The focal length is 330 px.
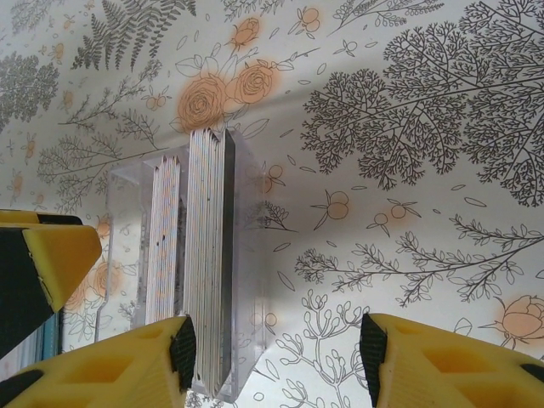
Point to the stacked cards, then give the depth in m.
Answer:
(191, 256), 0.118 m

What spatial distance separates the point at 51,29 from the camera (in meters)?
0.325

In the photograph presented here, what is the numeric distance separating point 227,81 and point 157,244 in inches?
5.07

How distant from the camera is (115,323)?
0.232 m

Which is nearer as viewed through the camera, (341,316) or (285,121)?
(341,316)

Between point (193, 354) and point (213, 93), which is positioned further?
point (213, 93)

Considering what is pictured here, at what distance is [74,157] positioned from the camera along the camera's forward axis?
27.9 centimetres

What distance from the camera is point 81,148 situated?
277 mm

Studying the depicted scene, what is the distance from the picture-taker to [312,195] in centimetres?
18.3

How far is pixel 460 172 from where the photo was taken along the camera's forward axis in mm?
154

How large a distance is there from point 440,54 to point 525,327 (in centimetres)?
13.1

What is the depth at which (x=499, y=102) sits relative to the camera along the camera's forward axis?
15.1cm

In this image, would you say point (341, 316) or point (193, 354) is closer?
point (193, 354)

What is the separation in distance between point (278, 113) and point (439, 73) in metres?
0.088

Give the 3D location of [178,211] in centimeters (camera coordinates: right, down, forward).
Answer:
(-4.0, 0.3, 13.9)

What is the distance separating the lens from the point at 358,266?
0.167 metres

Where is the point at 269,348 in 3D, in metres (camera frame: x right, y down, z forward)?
(-0.003, 0.079, 0.181)

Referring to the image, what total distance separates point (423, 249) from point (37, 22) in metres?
0.419
